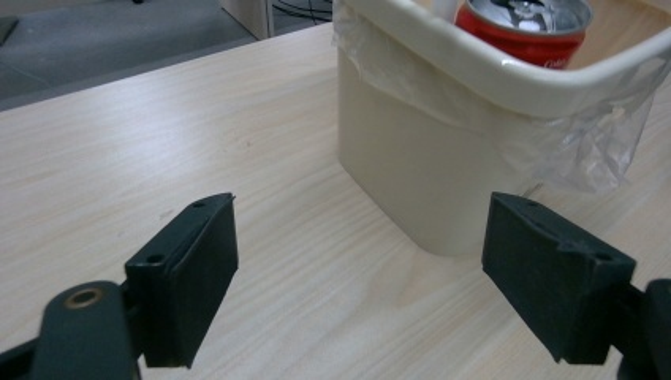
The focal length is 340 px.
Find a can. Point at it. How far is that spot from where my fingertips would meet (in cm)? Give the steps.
Where the fingertips would meet: pixel (364, 213), depth ~ 11.4 cm
Can: pixel (534, 27), depth ~ 14.5 cm
Forward = object depth - fingertip depth = 14.5 - 11.4 = 3.1 cm
Right of the fingertips ~ 7.5 cm
Down from the fingertips ~ -7.7 cm
Straight-line distance = sqrt(forward**2 + right**2 + down**2) = sqrt(3.1**2 + 7.5**2 + (-7.7)**2) = 11.2 cm
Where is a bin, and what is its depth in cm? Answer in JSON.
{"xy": [467, 122], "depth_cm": 16.0}
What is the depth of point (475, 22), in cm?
15.0
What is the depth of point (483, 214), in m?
0.205
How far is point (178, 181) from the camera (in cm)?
27.7
